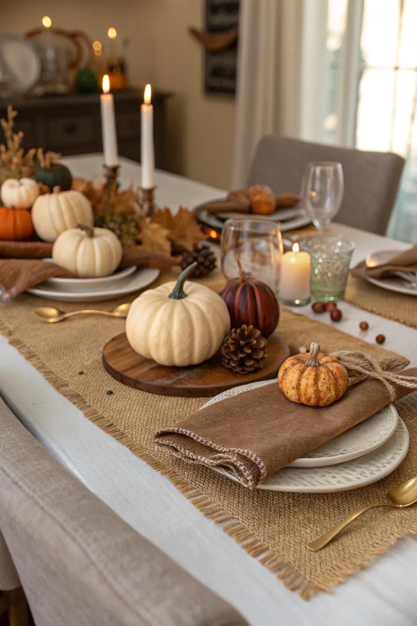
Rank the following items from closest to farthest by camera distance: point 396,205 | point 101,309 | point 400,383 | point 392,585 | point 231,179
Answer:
1. point 392,585
2. point 400,383
3. point 101,309
4. point 396,205
5. point 231,179

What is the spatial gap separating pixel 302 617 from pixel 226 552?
92 millimetres

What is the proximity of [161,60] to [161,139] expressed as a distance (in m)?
0.52

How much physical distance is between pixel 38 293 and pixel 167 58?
122 inches

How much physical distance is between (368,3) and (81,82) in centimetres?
167

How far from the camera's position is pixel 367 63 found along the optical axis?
8.68ft

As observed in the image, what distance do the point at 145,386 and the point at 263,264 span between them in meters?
0.34

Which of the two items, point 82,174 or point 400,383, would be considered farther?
point 82,174

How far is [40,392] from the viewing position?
830 millimetres

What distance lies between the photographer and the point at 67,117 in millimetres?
3393

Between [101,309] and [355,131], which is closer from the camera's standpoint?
[101,309]

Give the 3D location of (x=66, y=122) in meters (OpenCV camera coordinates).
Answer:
(-0.76, -1.02, 3.40)

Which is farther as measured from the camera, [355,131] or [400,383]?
[355,131]

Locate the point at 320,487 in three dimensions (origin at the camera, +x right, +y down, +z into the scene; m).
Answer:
(0.11, 0.16, 0.60)

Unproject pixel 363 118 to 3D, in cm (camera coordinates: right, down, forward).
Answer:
(67, -84, 273)

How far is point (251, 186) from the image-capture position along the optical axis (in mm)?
2014

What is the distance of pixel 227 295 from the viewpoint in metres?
0.90

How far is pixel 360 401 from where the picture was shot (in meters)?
0.68

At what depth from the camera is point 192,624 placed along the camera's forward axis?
31cm

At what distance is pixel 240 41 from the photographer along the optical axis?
10.0 feet

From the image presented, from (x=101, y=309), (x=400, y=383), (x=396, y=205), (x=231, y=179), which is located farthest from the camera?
(x=231, y=179)

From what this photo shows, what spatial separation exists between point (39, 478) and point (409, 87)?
8.11 feet

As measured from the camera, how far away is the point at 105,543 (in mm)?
373
